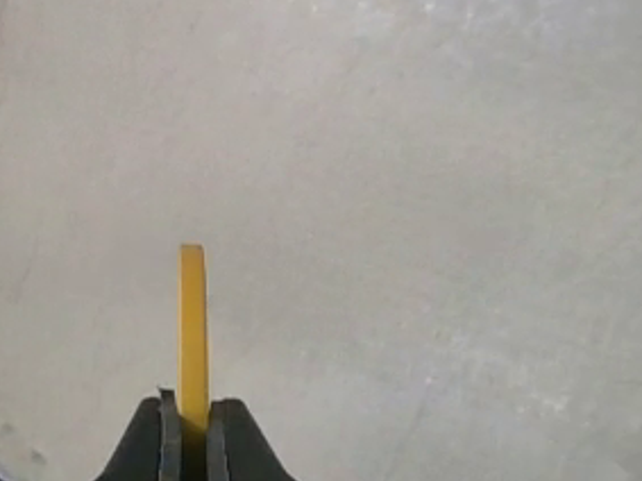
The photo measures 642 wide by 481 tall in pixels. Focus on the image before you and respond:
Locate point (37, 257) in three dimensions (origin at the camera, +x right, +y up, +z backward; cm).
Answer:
(-11.4, -0.7, -38.7)

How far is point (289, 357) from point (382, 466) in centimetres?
4.6

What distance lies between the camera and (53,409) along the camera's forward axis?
0.395 meters

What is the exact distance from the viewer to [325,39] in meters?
0.306

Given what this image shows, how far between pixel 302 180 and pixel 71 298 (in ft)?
0.387

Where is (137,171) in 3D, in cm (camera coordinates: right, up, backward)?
(-6.8, 2.5, -35.4)

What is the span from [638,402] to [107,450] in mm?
202

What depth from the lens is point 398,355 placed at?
0.312 meters

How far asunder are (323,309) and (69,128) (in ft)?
0.410

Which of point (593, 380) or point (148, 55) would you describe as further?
point (148, 55)

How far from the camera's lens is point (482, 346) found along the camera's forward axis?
297 mm

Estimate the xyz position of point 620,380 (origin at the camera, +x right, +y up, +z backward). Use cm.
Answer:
(7.9, -3.7, -27.8)

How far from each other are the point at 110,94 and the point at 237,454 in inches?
10.39

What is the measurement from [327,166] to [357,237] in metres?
0.024

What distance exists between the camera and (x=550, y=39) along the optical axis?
27.3 cm

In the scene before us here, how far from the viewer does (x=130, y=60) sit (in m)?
0.348

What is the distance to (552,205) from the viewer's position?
0.918ft

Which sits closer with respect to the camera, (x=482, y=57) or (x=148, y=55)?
(x=482, y=57)

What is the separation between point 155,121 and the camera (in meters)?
0.346

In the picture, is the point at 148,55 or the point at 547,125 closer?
the point at 547,125

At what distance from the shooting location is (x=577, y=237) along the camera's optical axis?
0.278 m
